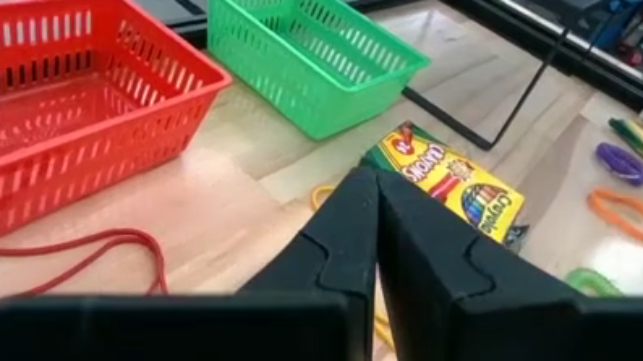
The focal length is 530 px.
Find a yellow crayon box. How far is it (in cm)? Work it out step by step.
Position in the image: (476, 196)
Endpoints: (384, 139), (514, 219)
Size in pixels = √((514 - 384)² + (219 - 139)²) = 153 px
True size ≈ 9.6 cm
Depth = focal length × true size / size in pixels = 530 × 9.6 / 153 = 33.3 cm
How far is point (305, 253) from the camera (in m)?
0.069
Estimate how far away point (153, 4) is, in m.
2.179
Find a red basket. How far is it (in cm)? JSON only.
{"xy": [23, 99], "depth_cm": 30.2}
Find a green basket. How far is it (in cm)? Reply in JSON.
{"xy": [303, 65], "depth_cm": 34.1}
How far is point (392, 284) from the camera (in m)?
0.086
